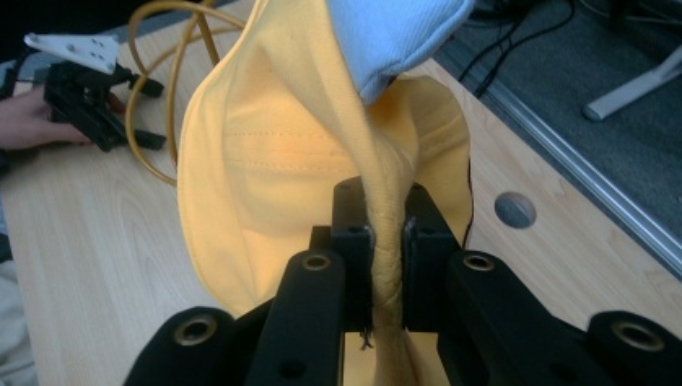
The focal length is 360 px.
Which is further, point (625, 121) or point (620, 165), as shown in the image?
point (625, 121)

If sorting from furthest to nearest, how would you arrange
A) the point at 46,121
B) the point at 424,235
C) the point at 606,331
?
the point at 46,121 → the point at 424,235 → the point at 606,331

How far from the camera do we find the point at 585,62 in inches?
54.25

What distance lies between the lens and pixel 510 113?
1255 mm

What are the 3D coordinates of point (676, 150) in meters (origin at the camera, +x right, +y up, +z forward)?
(1.127, 0.143, 1.181)

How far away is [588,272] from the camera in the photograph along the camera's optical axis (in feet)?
1.265

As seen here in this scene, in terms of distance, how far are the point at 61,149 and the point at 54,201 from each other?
0.261 feet

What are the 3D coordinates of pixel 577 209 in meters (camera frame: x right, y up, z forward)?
(0.283, -0.019, 0.421)

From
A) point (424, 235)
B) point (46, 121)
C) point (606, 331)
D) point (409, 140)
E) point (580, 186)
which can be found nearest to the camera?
point (606, 331)

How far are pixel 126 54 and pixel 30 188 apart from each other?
0.807 ft

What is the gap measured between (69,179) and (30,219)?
60mm

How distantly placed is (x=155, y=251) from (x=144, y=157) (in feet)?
0.437

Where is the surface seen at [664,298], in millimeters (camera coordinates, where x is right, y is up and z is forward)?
(342, -112, 372)

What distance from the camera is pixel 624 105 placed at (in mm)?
1238

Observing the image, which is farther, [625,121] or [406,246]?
[625,121]

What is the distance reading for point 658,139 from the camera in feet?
3.944

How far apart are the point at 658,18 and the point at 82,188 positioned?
2055mm

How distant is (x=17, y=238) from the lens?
40.5 cm

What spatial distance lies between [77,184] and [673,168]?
5.197 feet

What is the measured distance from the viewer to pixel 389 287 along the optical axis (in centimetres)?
8.6

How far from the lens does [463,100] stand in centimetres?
50.4

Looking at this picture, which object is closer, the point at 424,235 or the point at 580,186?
the point at 424,235

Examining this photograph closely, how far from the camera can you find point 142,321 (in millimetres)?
363
